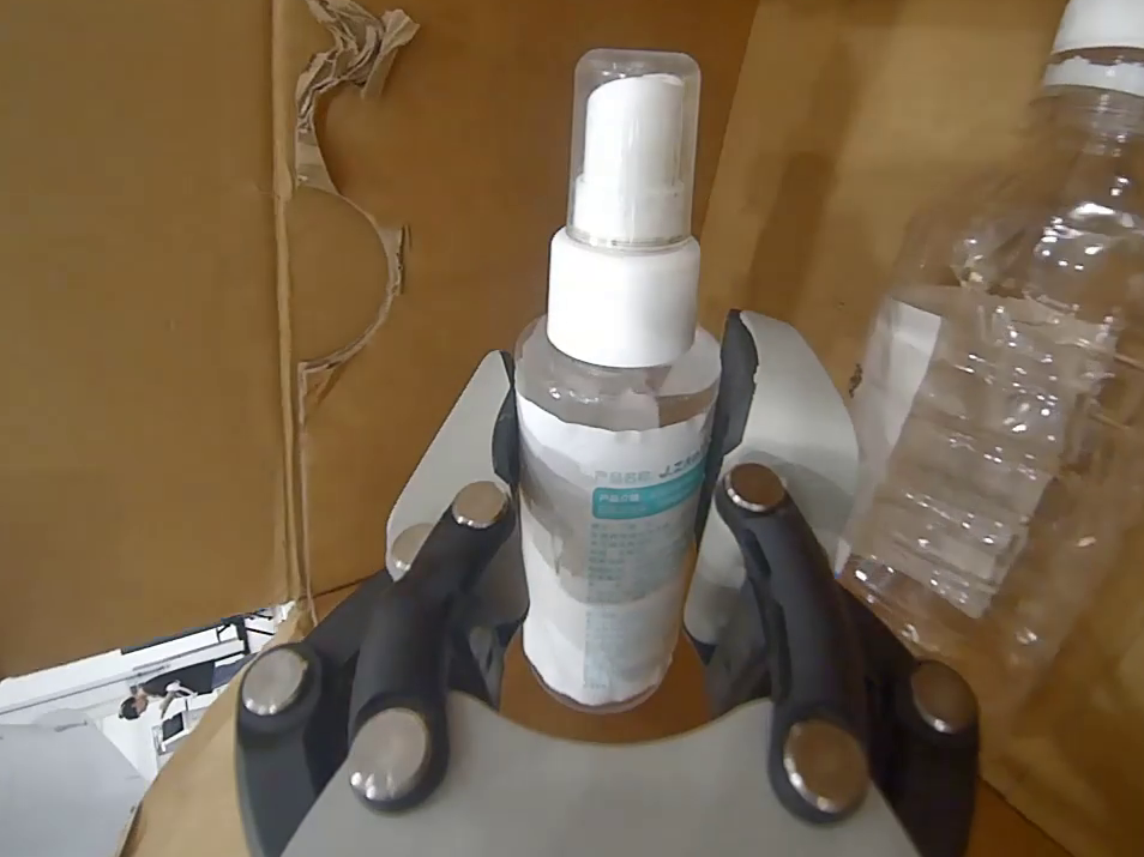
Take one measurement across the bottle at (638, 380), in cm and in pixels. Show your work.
Real span ≈ 3.4 cm
Edge pixels: (514, 375), (716, 384)
Span in the image = √((716 − 514)² + (384 − 375)²) = 202 px
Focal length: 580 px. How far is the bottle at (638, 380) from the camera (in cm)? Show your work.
Distance = focal length × real span ÷ span in the image = 580 × 3.4 ÷ 202 = 9.8 cm
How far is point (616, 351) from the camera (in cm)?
9.2
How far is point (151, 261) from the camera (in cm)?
12.9
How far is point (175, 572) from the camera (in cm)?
16.2
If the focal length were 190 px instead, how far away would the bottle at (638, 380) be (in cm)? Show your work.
Distance = focal length × real span ÷ span in the image = 190 × 3.4 ÷ 202 = 3.2 cm
